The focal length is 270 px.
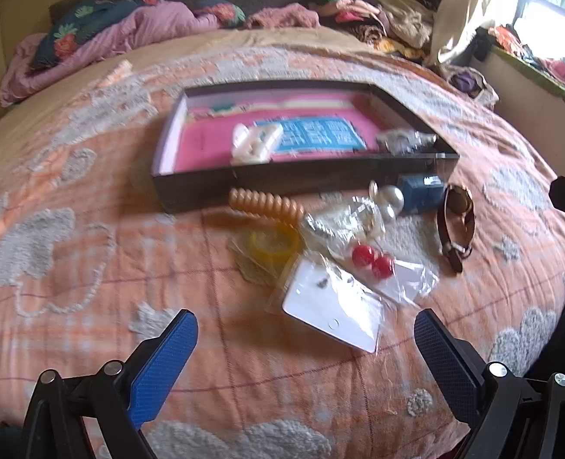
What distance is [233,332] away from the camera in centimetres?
15.7

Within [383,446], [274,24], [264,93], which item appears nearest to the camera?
[383,446]

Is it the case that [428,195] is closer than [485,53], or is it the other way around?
[428,195]

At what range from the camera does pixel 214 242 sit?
0.197 meters

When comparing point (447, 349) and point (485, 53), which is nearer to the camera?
point (447, 349)

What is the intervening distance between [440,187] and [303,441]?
237 millimetres

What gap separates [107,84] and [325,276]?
0.721 metres

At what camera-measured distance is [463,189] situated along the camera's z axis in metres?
0.228

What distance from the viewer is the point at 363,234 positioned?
0.187m

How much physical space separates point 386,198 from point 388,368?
13.3cm

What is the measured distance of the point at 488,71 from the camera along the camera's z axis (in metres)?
1.190

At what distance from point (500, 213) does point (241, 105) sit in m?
0.372

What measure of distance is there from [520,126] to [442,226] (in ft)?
5.540

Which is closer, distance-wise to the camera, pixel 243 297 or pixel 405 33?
pixel 243 297

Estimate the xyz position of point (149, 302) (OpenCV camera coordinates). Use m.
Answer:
(-0.093, 0.049, 0.165)

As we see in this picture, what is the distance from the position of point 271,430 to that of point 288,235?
134 millimetres

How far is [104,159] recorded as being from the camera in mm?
275

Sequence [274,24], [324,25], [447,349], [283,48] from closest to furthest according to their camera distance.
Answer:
1. [447,349]
2. [283,48]
3. [274,24]
4. [324,25]

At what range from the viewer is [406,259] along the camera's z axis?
19.9cm

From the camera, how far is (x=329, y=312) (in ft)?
0.488

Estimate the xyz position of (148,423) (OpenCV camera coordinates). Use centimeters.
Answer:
(-8.5, 11.5, 11.5)

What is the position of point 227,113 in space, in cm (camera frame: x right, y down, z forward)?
(-7.9, -16.0, 34.3)

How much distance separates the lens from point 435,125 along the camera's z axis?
36.2 cm
